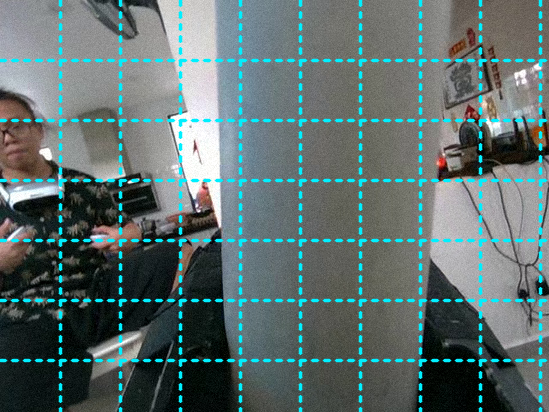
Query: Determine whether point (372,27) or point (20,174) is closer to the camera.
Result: point (372,27)
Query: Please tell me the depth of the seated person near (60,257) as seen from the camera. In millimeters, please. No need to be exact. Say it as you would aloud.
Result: one thousand one hundred twenty-seven millimetres
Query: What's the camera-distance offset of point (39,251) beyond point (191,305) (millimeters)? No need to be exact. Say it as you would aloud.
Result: one thousand thirty-nine millimetres
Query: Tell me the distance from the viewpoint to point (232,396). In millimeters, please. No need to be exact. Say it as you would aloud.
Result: sixty millimetres
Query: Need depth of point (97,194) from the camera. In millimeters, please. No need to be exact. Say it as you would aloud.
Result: one thousand two hundred ninety-one millimetres
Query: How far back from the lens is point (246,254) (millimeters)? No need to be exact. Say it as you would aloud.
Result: fifty-seven millimetres
